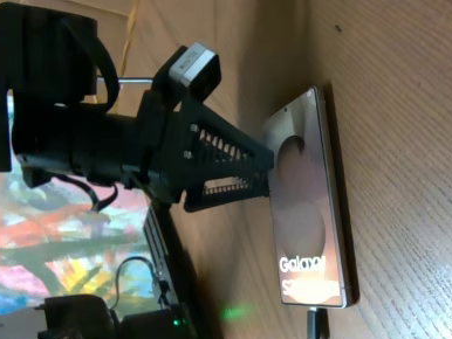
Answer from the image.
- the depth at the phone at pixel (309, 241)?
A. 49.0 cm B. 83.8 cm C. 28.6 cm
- C
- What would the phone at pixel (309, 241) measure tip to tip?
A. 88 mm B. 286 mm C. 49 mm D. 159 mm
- D
